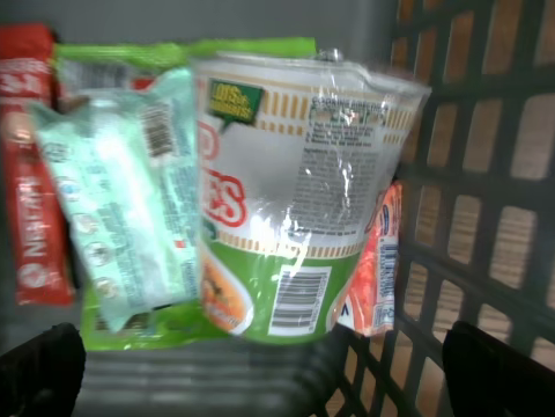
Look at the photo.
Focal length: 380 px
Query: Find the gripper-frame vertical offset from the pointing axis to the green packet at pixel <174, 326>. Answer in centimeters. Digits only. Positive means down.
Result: 7.9
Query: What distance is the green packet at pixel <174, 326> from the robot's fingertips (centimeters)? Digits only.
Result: 12.9
